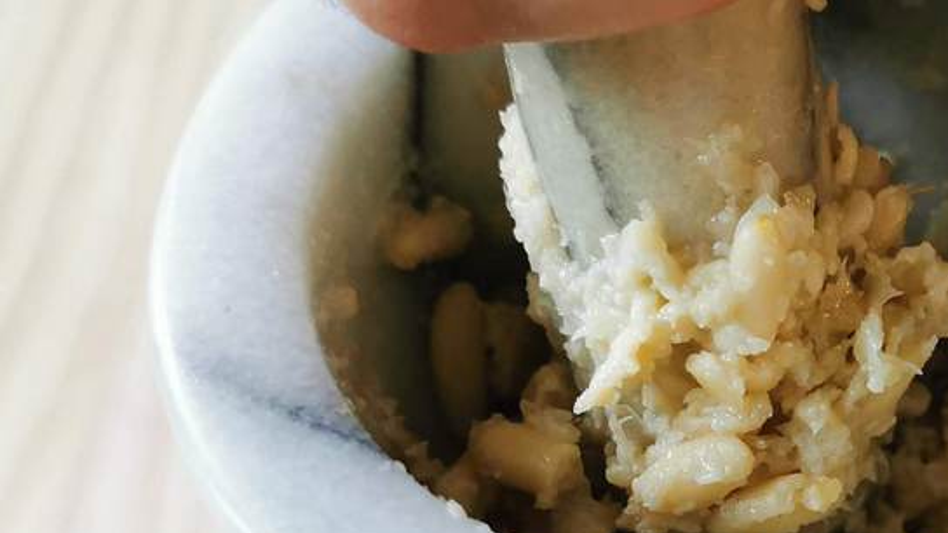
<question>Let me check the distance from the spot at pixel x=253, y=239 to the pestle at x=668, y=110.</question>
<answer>3.9 cm</answer>
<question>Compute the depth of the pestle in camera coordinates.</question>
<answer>22.6 cm</answer>
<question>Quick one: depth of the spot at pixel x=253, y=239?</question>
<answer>23.3 cm</answer>
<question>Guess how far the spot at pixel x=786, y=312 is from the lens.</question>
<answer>23.0 cm</answer>
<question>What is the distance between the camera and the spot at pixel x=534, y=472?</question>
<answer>24.3 cm</answer>
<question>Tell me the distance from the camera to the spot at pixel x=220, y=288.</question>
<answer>22.9 cm</answer>
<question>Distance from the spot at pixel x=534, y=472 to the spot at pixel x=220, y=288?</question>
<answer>3.4 cm</answer>
